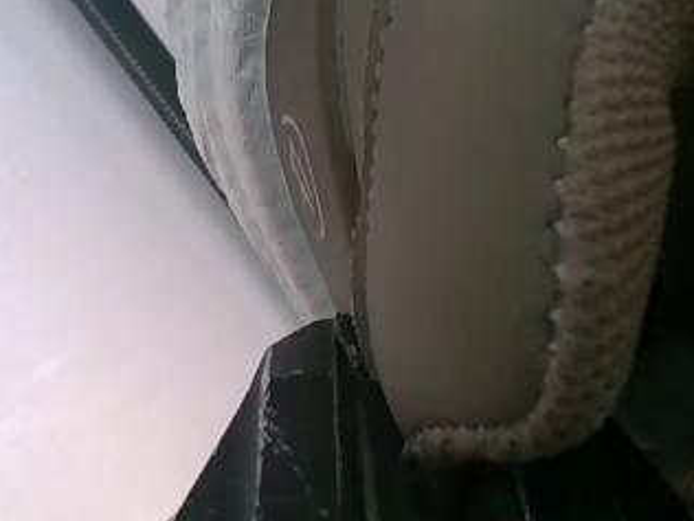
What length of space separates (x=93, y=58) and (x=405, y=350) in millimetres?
669

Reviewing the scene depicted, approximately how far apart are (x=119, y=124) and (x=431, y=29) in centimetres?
66.3

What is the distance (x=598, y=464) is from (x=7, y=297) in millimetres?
670

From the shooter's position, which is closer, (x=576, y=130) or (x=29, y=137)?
(x=576, y=130)

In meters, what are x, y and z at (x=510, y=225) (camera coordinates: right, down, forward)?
(0.011, -0.002, 0.058)

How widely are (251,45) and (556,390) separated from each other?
0.068m

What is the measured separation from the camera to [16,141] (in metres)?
0.663

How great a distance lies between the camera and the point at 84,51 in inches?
26.63

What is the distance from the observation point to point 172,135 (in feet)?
2.316

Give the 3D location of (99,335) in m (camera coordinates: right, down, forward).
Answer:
(-0.201, 0.060, 0.697)

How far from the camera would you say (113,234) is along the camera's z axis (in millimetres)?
696

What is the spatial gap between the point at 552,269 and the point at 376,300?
0.60 inches

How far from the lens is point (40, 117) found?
668mm

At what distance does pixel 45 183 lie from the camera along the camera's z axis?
0.674 metres

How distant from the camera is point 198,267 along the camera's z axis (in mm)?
722

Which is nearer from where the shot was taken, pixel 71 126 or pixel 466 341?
pixel 466 341

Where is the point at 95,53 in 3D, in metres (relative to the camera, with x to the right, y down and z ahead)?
(-0.199, -0.164, 0.681)

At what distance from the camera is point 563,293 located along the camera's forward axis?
57 mm

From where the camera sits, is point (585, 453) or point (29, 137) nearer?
point (585, 453)

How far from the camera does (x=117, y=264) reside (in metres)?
0.699
